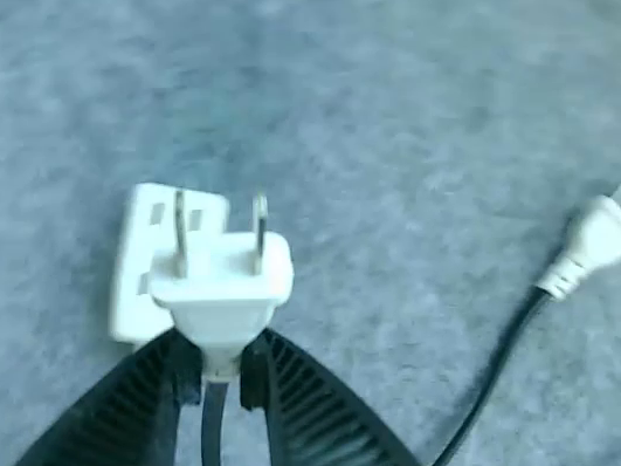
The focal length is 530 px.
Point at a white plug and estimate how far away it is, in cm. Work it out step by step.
Position in the image: (222, 283)
Edges: (154, 298), (291, 283)
Size in the image = √((291 − 154)² + (298 − 283)²) = 138 px
Physical size ≈ 2.6 cm
Depth = focal length × physical size ÷ size in the image = 530 × 2.6 ÷ 138 = 10.0 cm
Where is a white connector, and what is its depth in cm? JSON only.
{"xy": [594, 234], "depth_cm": 18.8}
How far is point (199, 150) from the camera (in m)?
0.186
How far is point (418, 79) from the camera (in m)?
0.197
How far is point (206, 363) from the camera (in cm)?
11.9
